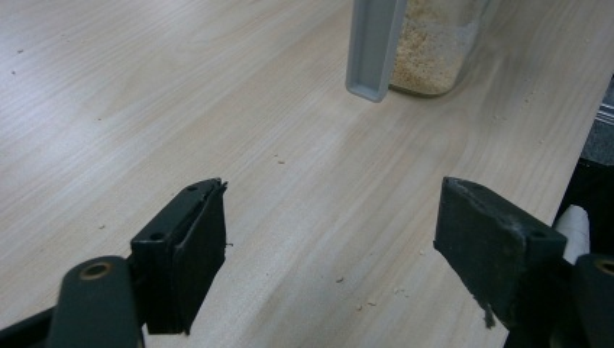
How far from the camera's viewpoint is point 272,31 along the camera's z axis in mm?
248

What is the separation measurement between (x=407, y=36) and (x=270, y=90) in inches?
3.52

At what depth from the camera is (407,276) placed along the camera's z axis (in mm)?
135

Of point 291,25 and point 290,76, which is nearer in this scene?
point 290,76

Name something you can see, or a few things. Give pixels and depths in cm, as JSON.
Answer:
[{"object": "jar", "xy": [432, 50], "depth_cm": 17.0}]

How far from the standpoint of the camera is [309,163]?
6.78 inches

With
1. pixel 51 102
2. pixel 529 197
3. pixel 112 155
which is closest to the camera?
pixel 529 197

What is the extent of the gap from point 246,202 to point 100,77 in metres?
0.16

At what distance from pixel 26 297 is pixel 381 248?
0.16m

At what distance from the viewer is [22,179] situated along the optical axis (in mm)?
175

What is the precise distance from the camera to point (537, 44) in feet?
0.73

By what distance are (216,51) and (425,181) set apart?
17.7cm

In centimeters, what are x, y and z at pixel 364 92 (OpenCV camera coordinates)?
(3.0, -4.3, 16.3)

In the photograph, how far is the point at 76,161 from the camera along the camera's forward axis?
181 millimetres

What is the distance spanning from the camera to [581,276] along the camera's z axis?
60mm

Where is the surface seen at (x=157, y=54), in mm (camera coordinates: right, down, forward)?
(-114, -91, 238)

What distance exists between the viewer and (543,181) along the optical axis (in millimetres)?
158

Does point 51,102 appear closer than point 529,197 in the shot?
No
